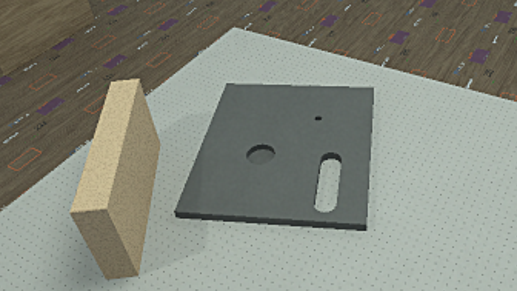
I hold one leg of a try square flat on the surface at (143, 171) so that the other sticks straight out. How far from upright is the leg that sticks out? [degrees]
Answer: ~90°
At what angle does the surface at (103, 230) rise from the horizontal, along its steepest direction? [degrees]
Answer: ~90°
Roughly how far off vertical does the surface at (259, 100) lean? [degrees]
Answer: ~90°
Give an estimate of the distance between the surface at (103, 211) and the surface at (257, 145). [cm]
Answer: ~21.2 cm
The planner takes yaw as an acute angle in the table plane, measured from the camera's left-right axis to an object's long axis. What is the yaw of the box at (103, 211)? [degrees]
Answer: ~88°
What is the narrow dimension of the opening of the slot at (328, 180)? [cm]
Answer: ~2.3 cm
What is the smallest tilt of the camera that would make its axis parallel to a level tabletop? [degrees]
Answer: ~42°
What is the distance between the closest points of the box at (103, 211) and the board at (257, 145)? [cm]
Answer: ~2.9 cm
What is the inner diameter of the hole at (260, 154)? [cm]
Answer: ~3.3 cm
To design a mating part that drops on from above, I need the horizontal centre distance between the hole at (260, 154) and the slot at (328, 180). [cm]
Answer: ~8.7 cm
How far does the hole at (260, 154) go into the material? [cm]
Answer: ~0.8 cm
